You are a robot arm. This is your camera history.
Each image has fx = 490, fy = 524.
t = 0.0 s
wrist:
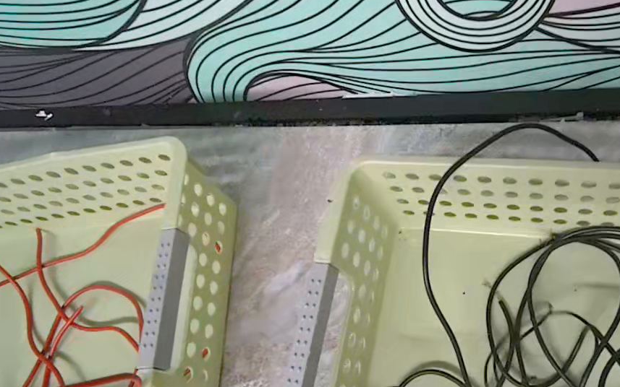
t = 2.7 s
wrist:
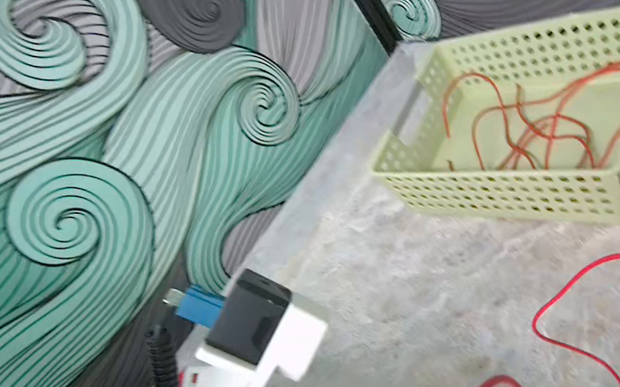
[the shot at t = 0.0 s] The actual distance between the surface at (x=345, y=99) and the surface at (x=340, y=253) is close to 0.202 m.
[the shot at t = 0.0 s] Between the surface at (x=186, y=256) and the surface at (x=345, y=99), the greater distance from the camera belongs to the surface at (x=345, y=99).
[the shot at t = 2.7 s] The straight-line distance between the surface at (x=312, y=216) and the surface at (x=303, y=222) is 0.018 m.
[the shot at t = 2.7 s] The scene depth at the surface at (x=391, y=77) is 0.834 m.
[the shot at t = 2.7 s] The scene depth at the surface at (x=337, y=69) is 0.902 m.
